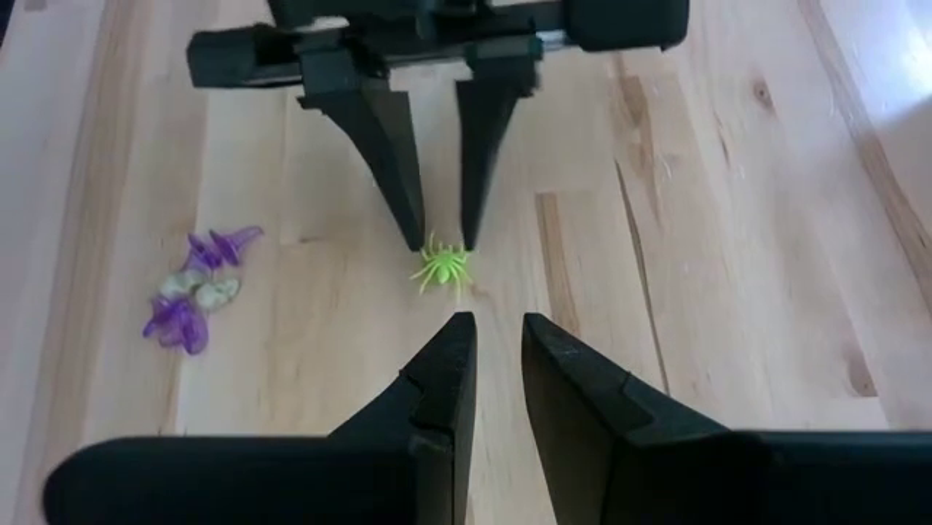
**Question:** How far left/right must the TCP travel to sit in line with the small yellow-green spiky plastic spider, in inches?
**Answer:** Left: 0.8 inches.

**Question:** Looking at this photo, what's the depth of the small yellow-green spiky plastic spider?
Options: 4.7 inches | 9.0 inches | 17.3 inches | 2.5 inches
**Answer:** 9.0 inches

